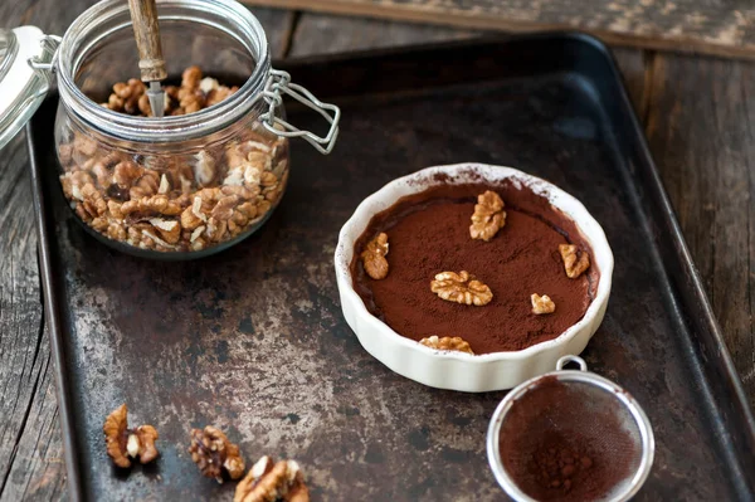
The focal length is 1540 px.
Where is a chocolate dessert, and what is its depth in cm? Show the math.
Position in the image: (475, 267)
Edge pixels: (354, 259), (598, 274)
Size in pixels = √((598 - 354)² + (274 - 259)²) = 244 px
True size ≈ 11.4 cm
Distance from the camera = focal length × true size / size in pixels = 1540 × 11.4 / 244 = 72.0 cm
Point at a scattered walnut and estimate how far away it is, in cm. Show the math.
Position in the image: (128, 439)
Edge pixels: (106, 418), (151, 461)
Size in pixels = √((151 - 106)² + (461 - 418)²) = 62 px
True size ≈ 2.7 cm
Distance from the camera = focal length × true size / size in pixels = 1540 × 2.7 / 62 = 67.1 cm
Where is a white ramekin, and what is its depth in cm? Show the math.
Position in the image: (466, 362)
Edge pixels: (340, 295), (609, 292)
Size in pixels = √((609 - 340)² + (295 - 292)²) = 269 px
True size ≈ 12.0 cm
Distance from the camera = focal length × true size / size in pixels = 1540 × 12.0 / 269 = 68.7 cm
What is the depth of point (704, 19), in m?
0.891
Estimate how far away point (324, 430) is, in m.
0.678
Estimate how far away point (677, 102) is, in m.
0.857
